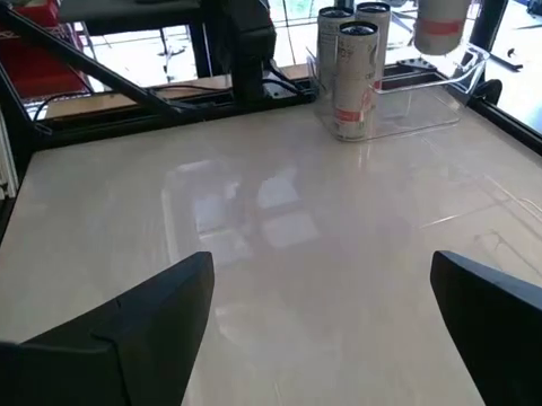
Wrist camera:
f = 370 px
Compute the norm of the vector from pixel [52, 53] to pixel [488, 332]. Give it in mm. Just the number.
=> 641
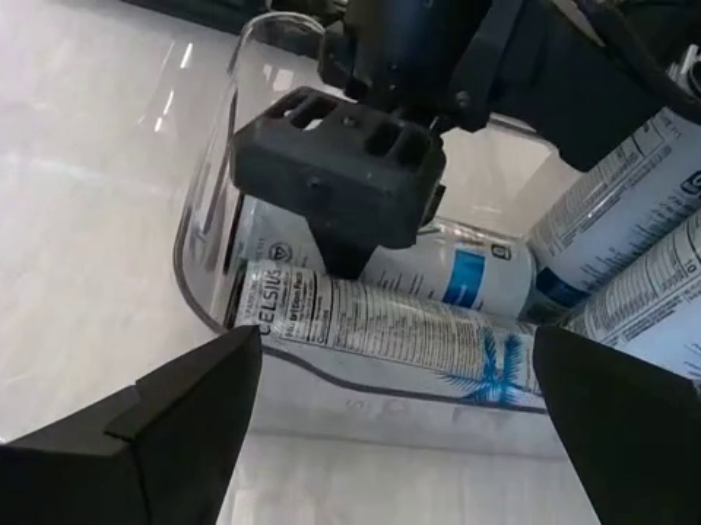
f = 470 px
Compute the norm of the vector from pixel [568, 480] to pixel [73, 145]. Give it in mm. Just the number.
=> 337
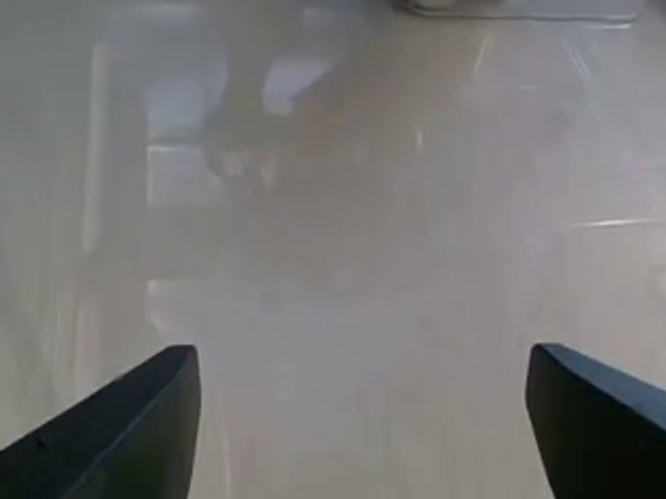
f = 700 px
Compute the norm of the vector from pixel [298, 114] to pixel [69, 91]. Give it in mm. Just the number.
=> 159
